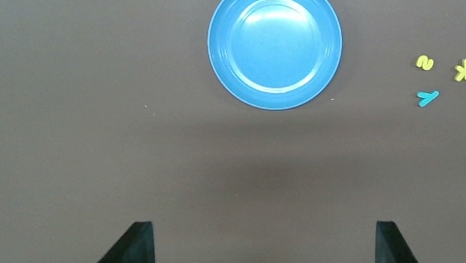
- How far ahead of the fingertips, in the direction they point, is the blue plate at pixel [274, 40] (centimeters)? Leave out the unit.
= 41.1
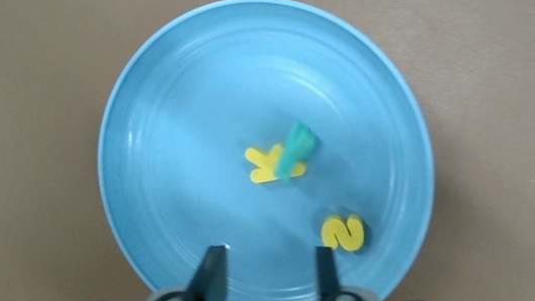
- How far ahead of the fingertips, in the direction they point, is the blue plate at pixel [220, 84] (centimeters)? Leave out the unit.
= 7.7
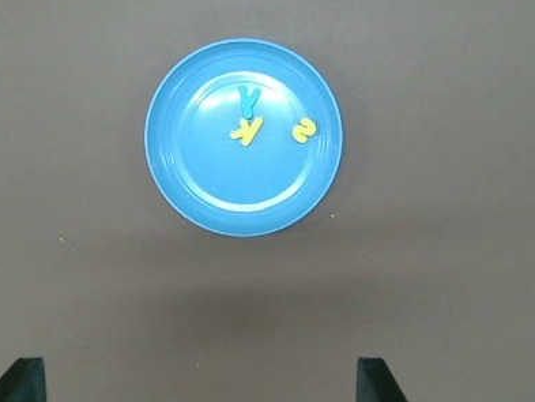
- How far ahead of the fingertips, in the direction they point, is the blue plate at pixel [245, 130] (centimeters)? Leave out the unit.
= 38.1
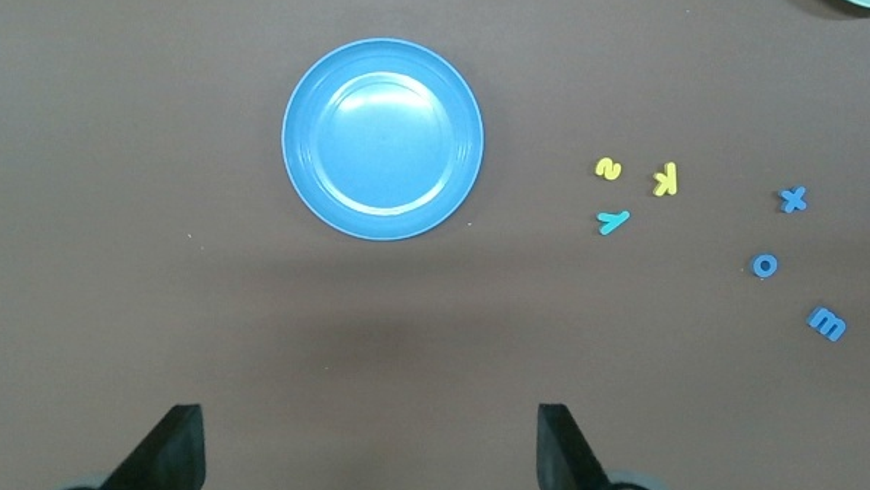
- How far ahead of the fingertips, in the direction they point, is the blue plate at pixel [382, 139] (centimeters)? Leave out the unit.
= 41.2
